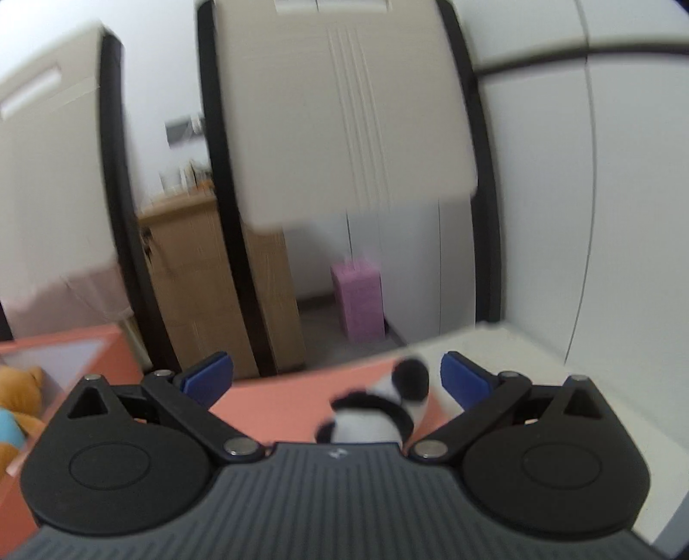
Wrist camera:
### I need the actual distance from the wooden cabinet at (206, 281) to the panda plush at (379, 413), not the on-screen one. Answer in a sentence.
It comes to 27.0 inches.

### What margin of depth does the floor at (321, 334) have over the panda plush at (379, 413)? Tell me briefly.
About 36.4 inches.

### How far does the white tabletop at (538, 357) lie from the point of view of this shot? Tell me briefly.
Looks like 12.4 inches.

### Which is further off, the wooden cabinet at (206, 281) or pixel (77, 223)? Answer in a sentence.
The wooden cabinet at (206, 281) is further away.

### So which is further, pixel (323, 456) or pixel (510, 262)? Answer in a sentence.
It would be pixel (510, 262).

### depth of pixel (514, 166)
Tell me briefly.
12.9 inches.

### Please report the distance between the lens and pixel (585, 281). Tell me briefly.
Estimated at 10.1 inches.

